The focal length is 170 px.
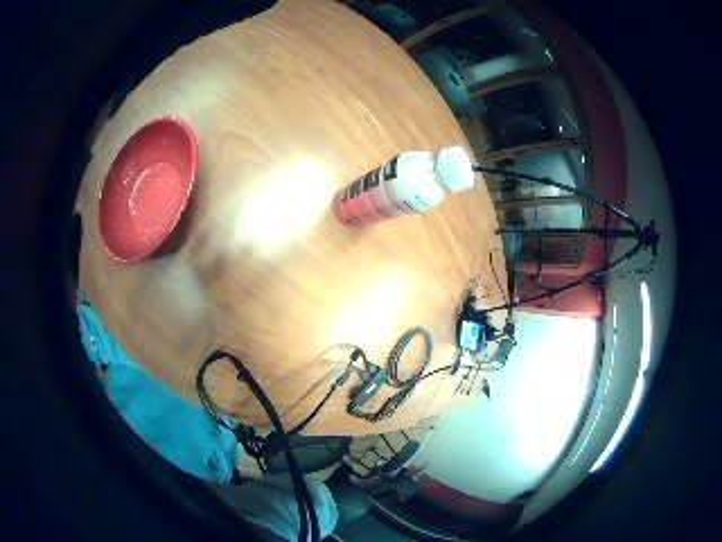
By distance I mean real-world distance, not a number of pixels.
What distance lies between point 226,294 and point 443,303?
523 millimetres

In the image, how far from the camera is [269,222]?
7.99 inches

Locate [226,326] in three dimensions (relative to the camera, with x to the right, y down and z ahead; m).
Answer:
(-0.177, 0.083, 0.167)

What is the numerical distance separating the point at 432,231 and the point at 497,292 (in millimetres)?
958

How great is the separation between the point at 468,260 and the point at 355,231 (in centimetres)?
51.9

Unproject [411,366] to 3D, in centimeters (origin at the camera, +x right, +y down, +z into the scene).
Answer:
(12.3, 28.8, 40.8)

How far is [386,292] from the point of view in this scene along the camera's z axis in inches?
13.32

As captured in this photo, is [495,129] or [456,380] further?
[495,129]

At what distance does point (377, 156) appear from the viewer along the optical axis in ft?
1.04

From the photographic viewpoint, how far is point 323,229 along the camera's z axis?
0.828 feet

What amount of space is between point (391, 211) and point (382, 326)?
0.779 ft

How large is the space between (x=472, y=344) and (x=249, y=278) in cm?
66.4

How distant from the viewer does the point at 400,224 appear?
0.36 m

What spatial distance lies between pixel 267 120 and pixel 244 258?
0.679ft

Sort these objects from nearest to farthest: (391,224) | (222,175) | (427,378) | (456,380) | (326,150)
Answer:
(222,175) → (326,150) → (391,224) → (427,378) → (456,380)

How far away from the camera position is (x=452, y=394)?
0.65 metres

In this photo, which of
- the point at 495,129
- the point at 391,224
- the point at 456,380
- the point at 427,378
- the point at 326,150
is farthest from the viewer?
the point at 495,129

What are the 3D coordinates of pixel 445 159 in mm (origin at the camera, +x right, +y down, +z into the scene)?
(71, -91, 129)

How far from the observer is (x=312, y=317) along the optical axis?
243 millimetres

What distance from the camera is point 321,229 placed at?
9.86 inches

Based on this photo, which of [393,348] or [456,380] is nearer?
[393,348]

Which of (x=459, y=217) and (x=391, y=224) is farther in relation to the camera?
(x=459, y=217)

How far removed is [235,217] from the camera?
175mm
